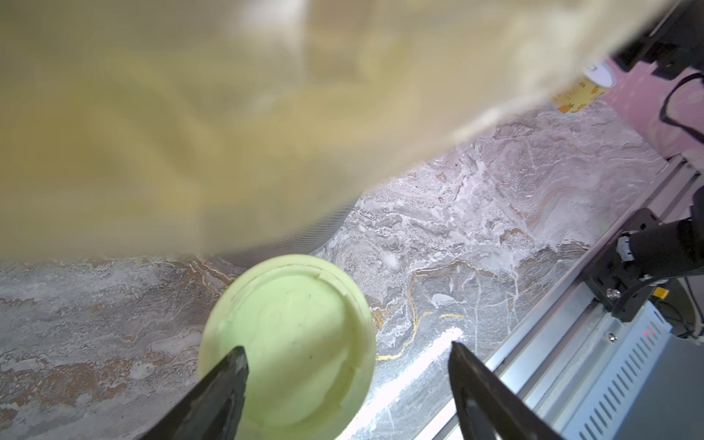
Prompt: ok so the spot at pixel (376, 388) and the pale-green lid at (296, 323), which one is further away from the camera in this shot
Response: spot at pixel (376, 388)

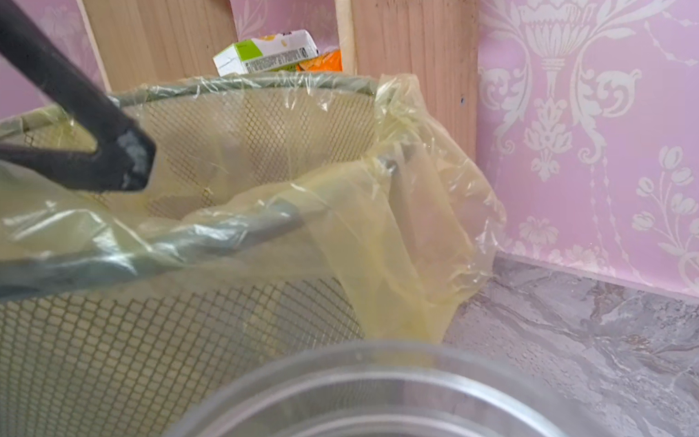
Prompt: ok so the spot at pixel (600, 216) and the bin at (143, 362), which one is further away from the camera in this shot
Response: spot at pixel (600, 216)

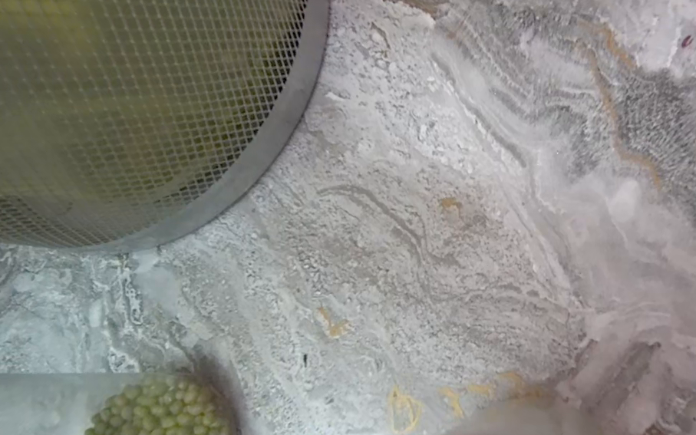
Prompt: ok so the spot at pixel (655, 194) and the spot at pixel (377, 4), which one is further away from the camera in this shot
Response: spot at pixel (377, 4)

